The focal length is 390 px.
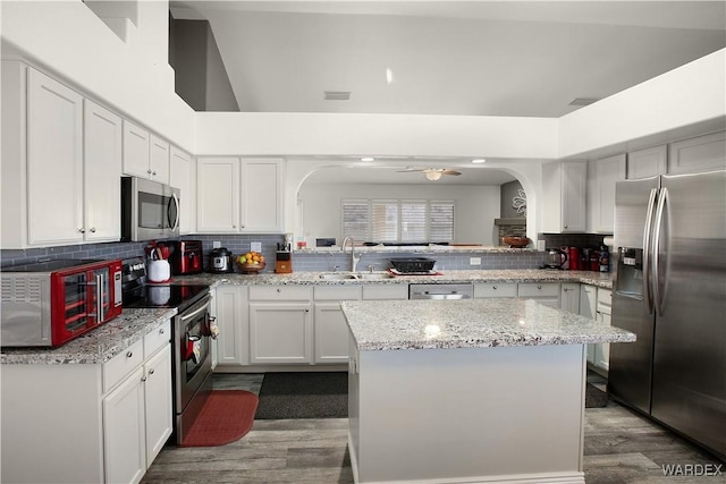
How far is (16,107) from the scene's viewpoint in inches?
60.7

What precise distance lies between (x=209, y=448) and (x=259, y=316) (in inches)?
50.6

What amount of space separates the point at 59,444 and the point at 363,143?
9.99 feet

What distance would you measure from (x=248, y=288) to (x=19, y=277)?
2.00 meters

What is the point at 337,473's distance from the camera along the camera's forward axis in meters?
2.12

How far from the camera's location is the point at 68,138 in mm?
1814

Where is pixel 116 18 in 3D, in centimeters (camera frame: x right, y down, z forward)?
(-149, -135, 235)

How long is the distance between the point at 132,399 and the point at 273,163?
2474 mm

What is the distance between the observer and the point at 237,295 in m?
3.48

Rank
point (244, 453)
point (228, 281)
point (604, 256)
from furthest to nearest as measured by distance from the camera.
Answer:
point (604, 256)
point (228, 281)
point (244, 453)

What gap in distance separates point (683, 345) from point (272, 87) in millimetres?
4530

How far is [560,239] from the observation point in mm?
4395

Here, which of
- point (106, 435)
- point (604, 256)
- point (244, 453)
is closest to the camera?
point (106, 435)

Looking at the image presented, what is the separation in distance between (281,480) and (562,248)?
12.0 ft

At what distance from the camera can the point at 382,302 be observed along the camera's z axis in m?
2.39

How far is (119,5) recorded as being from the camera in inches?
95.2

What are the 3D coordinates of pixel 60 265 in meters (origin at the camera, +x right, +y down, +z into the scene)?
(-1.35, 0.11, 1.74)

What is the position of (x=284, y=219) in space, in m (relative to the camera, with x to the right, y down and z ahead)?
(-0.78, -0.22, 3.83)

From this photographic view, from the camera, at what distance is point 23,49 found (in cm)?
149

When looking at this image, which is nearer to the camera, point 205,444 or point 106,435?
point 106,435

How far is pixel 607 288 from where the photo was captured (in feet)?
10.9

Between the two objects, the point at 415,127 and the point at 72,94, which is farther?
the point at 415,127

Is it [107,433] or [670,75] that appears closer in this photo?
[107,433]
